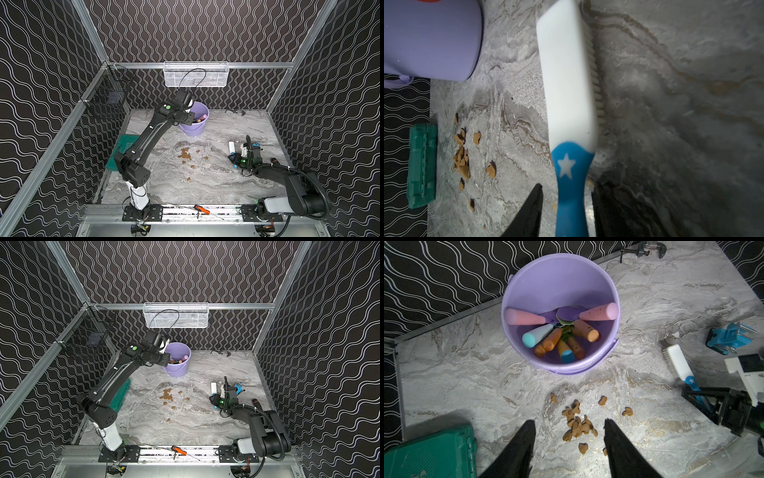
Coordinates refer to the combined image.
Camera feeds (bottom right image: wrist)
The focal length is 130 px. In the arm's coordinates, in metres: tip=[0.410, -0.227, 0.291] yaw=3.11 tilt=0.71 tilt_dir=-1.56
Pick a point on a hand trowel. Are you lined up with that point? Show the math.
Hand trowel: at (600, 312)
Spot straight below the gripper: (575, 398)
Gap right in the picture: about 0.047 m
Gap up in the picture: about 0.143 m
Picture right, in the arm's axes = (cos(yaw), sin(yaw)) = (cos(3.11), sin(3.11)) = (-1.000, 0.032)
Picture up, in the arm's axes = (-sin(yaw), cos(yaw)) = (-0.032, -1.000)
Move = gap right * picture right + gap up * picture up = 0.047 * (-1.000, 0.032) + 0.143 * (-0.032, -1.000) = (-0.052, -0.141) m
New position = tip + move = (0.410, -0.227) + (-0.052, -0.141) = (0.358, -0.368) m
Distance to move = sqrt((-0.052)^2 + (-0.141)^2) = 0.150 m
Lined up (within 0.02 m)? 0.150 >= 0.02, so no
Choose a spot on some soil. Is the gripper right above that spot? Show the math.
Soil: at (577, 426)
Spot straight below the gripper: (575, 398)
Gap right in the picture: about 0.005 m
Gap up in the picture: about -0.063 m
Picture right, in the arm's axes = (cos(yaw), sin(yaw)) = (cos(3.11), sin(3.11)) = (-1.000, 0.032)
Picture up, in the arm's axes = (-sin(yaw), cos(yaw)) = (-0.032, -1.000)
Move = gap right * picture right + gap up * picture up = 0.005 * (-1.000, 0.032) + (-0.063) * (-0.032, -1.000) = (-0.003, 0.063) m
New position = tip + move = (0.410, -0.227) + (-0.003, 0.063) = (0.407, -0.164) m
Distance to move = sqrt((-0.003)^2 + 0.063^2) = 0.063 m
Lined up (within 0.02 m)? 0.063 >= 0.02, so no
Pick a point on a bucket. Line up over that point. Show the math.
Bucket: at (558, 282)
Spot straight below the gripper: (575, 398)
Gap right in the picture: about -0.032 m
Gap up in the picture: about 0.243 m
Picture right, in the arm's axes = (cos(yaw), sin(yaw)) = (cos(3.11), sin(3.11)) = (-1.000, 0.032)
Picture up, in the arm's axes = (-sin(yaw), cos(yaw)) = (-0.032, -1.000)
Move = gap right * picture right + gap up * picture up = -0.032 * (-1.000, 0.032) + 0.243 * (-0.032, -1.000) = (0.024, -0.244) m
New position = tip + move = (0.410, -0.227) + (0.024, -0.244) = (0.434, -0.471) m
Distance to move = sqrt(0.024^2 + (-0.244)^2) = 0.245 m
Lined up before the move (within 0.02 m)? 0.245 >= 0.02, so no
